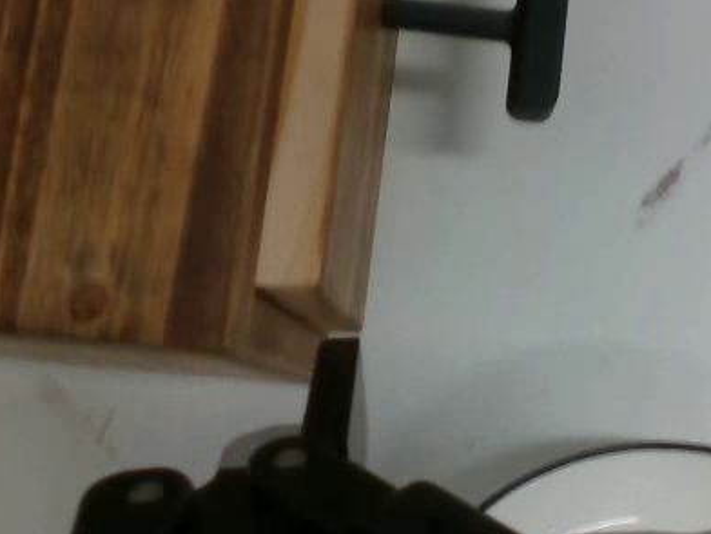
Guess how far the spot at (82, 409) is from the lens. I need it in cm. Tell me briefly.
The depth of the spot at (82, 409) is 37.8 centimetres.

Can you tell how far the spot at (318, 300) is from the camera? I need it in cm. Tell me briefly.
From the viewpoint of this photo, the spot at (318, 300) is 27.7 centimetres away.

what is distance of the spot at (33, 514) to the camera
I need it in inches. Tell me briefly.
The camera sees the spot at (33, 514) at a depth of 14.7 inches.

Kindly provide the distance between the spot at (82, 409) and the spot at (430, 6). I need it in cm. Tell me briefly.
Going straight from the spot at (82, 409) to the spot at (430, 6) covers 17.7 centimetres.

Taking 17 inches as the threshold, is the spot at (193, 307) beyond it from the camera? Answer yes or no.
no

